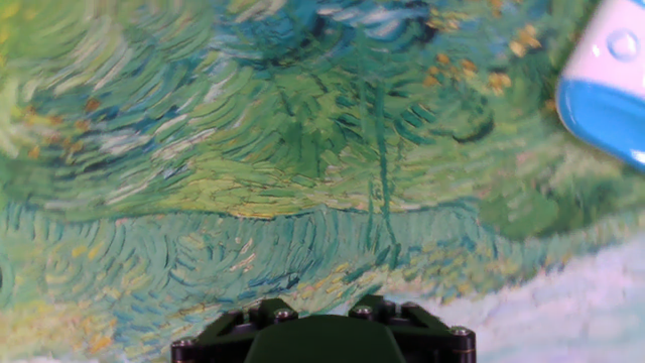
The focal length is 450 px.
Give the depth of the spot at pixel [255, 133] relative to the camera. Approximately 0.435 m
Give the depth of the spot at pixel [103, 317] relative to the camera. Approximately 0.436 m
Give the depth of the spot at pixel [324, 224] relative to the camera. Approximately 0.440 m
Give the depth of the spot at pixel [450, 179] relative to the camera. Approximately 0.443 m
Give the depth of the spot at pixel [528, 286] relative to the camera. Approximately 0.450 m
